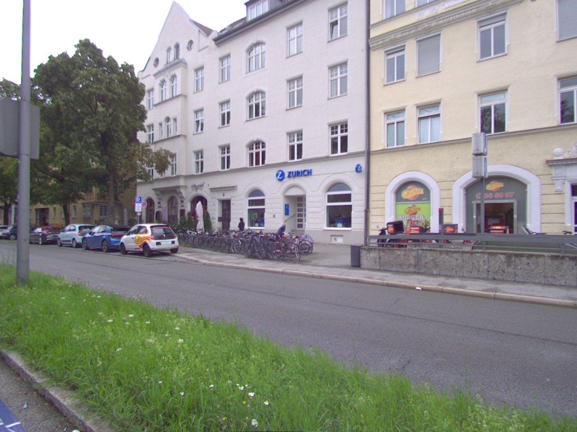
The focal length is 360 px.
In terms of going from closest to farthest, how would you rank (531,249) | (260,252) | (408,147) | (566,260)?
(566,260), (531,249), (260,252), (408,147)

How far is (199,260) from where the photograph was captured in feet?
49.2

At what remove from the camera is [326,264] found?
13195 millimetres

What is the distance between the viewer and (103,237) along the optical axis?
65.0 feet

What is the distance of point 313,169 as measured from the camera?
75.4ft

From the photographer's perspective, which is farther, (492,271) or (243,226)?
(243,226)

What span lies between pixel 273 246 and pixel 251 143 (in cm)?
1350

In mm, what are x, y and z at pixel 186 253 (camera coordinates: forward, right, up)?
(18202, -5231, -1904)

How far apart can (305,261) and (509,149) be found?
10.5 meters

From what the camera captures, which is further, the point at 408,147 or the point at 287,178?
the point at 287,178

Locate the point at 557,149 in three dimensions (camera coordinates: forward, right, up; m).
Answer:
(15.52, 11.11, 2.68)

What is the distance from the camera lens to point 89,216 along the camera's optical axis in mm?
43911

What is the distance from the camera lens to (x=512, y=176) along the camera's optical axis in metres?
16.6

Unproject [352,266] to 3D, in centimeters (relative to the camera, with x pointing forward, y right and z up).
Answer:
(1248, 218, -168)

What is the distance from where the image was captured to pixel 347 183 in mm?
21503

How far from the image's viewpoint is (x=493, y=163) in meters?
16.8

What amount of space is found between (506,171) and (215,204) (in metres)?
19.8

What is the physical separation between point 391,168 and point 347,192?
298 cm

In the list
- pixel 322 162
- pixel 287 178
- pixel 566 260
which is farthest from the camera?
pixel 287 178

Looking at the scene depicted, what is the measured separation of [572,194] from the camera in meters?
15.4

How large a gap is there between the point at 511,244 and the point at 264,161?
61.5ft

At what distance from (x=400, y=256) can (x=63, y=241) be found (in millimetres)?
22627

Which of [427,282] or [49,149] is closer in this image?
[427,282]
